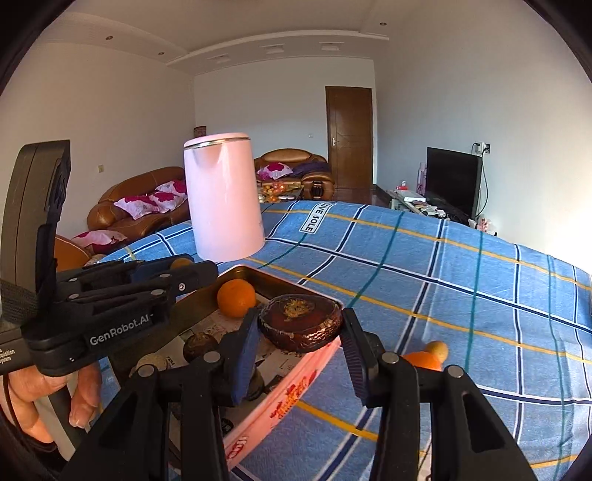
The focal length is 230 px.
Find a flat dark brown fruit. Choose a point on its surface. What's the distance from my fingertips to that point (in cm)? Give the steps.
Where the fingertips would meet: pixel (300, 317), depth ~ 12.9 cm
Flat dark brown fruit: pixel (300, 328), depth ~ 10.1 cm
Forward = object depth - fingertip depth = 10.1 - 12.9 = -2.8 cm
Right of the fingertips ~ 0.0 cm
Down from the fingertips ~ -0.3 cm
Total distance = sqrt(forward**2 + right**2 + down**2) = sqrt((-2.8)**2 + 0.0**2 + (-0.3)**2) = 2.8 cm
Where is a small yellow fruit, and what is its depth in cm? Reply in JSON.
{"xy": [437, 348], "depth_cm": 17.1}
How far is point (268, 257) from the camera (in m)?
0.389
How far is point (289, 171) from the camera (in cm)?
339.3
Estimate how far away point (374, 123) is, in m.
3.675
